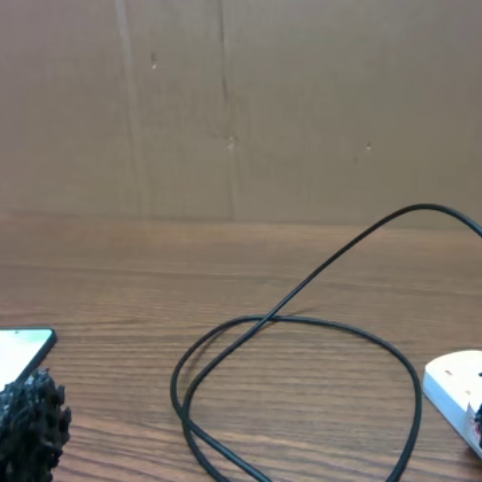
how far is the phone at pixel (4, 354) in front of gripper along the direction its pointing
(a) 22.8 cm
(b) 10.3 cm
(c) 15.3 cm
(a) 22.8 cm
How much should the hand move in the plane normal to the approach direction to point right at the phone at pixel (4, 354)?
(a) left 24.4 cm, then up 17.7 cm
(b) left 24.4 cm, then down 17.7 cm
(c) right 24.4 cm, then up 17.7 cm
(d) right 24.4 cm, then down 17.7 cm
(b) left 24.4 cm, then down 17.7 cm
